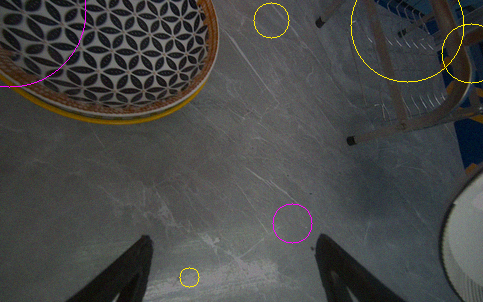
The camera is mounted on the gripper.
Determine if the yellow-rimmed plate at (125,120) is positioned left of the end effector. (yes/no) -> yes
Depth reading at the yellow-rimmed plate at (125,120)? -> about 15.7cm
